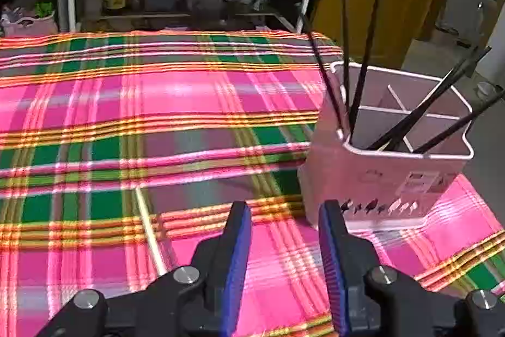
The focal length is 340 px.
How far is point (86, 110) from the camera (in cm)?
38.0
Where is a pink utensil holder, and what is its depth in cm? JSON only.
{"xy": [383, 191], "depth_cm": 30.0}
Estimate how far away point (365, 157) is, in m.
0.27
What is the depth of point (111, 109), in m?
0.39
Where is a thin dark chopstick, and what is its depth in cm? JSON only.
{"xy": [458, 124], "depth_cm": 25.1}
